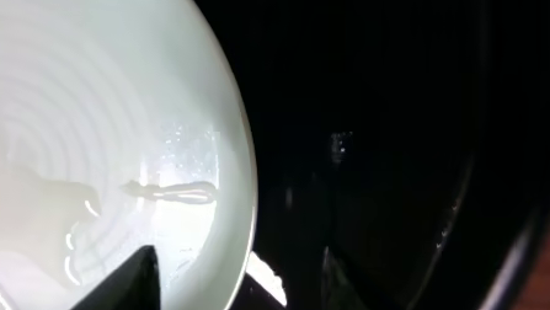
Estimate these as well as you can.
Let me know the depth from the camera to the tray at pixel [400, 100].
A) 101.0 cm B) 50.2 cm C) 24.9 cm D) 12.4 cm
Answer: D
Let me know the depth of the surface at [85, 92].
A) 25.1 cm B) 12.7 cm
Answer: B
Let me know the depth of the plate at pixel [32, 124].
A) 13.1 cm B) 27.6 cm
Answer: A
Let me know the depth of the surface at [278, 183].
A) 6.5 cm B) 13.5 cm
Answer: B
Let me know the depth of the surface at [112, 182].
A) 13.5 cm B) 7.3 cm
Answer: A
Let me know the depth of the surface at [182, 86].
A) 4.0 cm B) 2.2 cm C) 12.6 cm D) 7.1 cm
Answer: C
